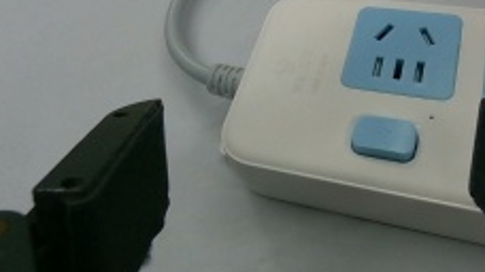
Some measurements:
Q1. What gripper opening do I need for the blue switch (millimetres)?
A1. 17 mm

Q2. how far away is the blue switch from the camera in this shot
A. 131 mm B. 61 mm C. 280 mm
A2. A

